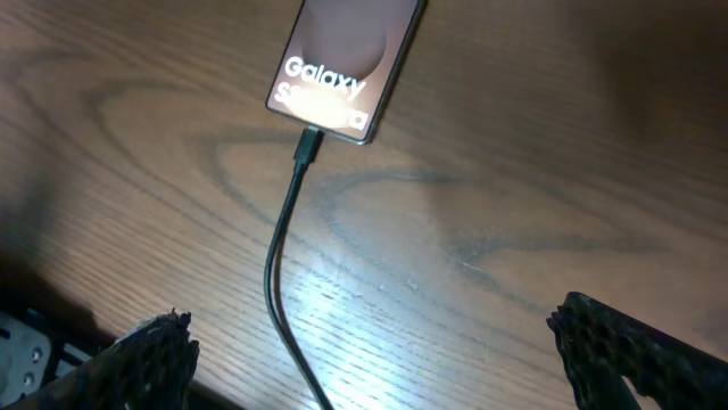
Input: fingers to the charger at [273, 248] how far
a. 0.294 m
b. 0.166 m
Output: b.
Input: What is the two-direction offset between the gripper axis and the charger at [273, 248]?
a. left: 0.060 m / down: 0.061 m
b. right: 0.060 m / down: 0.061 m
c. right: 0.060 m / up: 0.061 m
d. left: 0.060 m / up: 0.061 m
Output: a.
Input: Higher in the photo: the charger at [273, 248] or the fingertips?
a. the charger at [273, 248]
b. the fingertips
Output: a.
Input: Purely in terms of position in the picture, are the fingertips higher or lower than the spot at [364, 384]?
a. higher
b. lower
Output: a.
